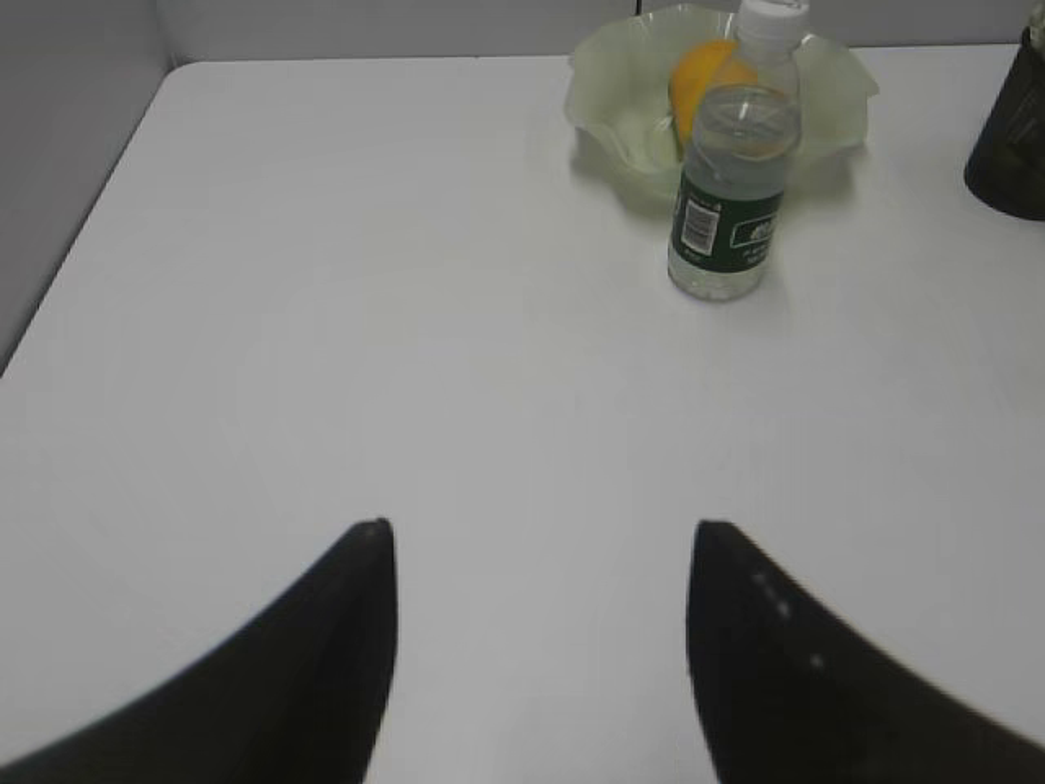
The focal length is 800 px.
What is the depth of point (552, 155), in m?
0.590
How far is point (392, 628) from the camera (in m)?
0.115
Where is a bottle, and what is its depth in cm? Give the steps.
Position in the image: (745, 138)
Edges: (693, 133), (792, 160)
Size in pixels = sqrt((792 - 693)**2 + (160 - 133)**2) = 103 px
Real size ~ 5.3 cm
Depth = focal length * real size / size in pixels = 800 * 5.3 / 103 = 41.2 cm
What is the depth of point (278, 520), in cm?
38.8
